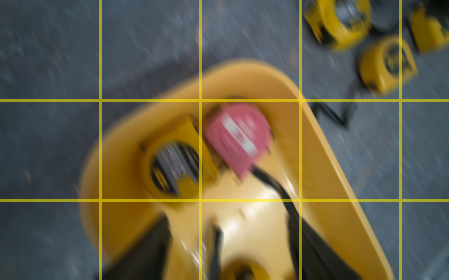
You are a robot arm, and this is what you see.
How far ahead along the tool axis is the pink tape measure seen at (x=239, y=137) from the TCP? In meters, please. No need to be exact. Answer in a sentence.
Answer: The pink tape measure seen at (x=239, y=137) lies ahead of the gripper tips, along the gripper axis, by 0.07 metres.
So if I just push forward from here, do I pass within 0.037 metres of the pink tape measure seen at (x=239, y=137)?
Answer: yes
